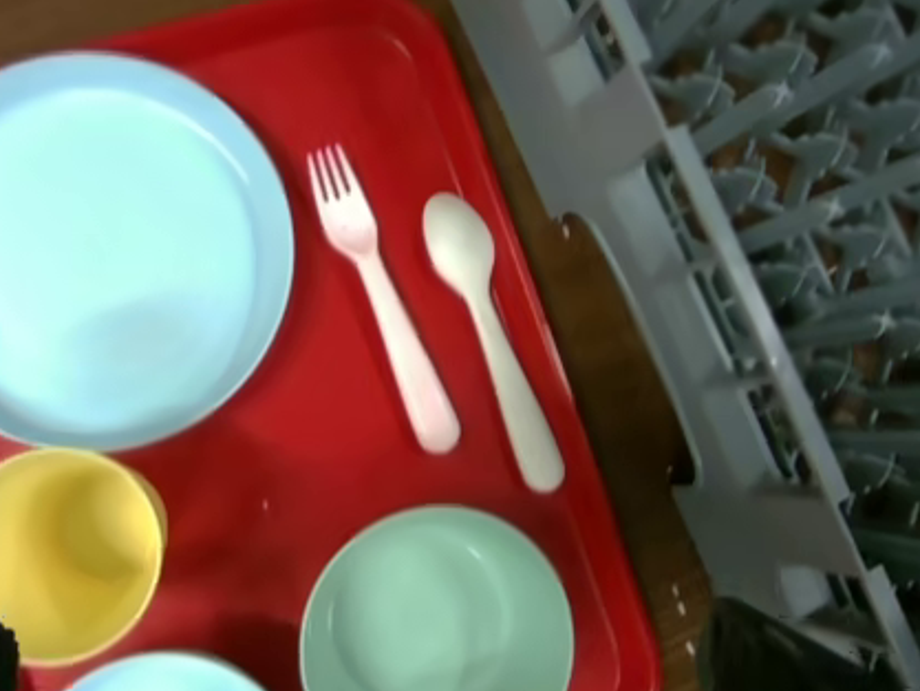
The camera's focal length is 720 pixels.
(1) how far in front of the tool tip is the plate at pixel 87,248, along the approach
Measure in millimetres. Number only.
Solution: 264
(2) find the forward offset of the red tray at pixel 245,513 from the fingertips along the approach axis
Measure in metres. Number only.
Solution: 0.209
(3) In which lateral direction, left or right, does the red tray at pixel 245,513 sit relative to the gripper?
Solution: left
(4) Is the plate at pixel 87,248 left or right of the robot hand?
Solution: left
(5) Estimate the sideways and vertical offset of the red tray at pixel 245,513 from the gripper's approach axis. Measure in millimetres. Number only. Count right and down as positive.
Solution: -53, 135
